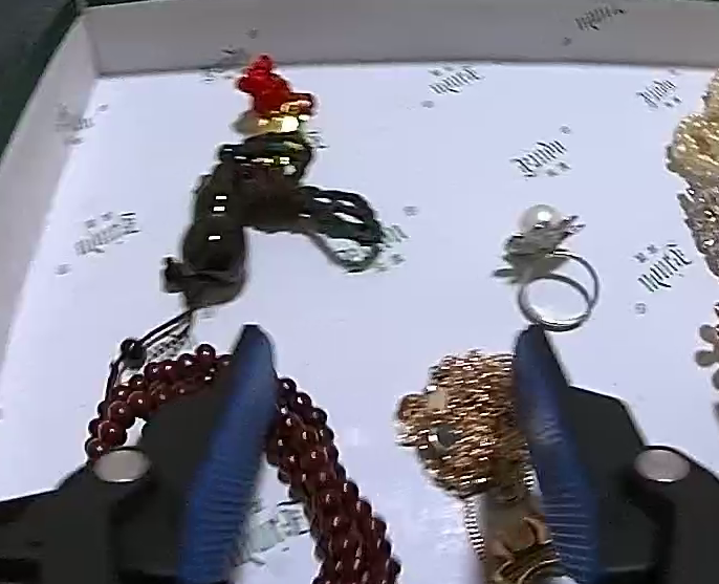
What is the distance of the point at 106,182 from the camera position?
6.90 inches

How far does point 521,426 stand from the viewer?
116 millimetres

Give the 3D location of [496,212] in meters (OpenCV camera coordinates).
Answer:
(0.036, -0.021, 0.168)

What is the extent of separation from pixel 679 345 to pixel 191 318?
0.118 m

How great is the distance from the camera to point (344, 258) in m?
0.160

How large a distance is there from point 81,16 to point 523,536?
7.61 inches

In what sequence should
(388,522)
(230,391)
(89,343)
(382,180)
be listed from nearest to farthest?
1. (230,391)
2. (388,522)
3. (89,343)
4. (382,180)

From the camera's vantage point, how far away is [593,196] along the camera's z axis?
0.171 m

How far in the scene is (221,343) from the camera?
0.147m

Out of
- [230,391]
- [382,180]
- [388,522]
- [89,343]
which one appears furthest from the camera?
[382,180]

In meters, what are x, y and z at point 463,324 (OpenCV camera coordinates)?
(0.024, 0.008, 0.149)

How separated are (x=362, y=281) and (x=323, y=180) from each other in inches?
1.37

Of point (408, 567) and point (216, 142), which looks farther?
point (216, 142)

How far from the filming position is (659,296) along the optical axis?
152 mm

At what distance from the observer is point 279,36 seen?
194 mm

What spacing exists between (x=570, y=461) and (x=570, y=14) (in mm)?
159

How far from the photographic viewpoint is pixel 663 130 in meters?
0.185

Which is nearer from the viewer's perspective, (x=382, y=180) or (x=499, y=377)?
(x=499, y=377)

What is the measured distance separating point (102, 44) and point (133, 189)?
60mm

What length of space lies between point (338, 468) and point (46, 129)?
0.124 meters

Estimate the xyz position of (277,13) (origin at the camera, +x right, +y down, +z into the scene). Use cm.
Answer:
(-2.7, -8.6, 18.8)

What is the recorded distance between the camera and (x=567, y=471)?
0.086 meters
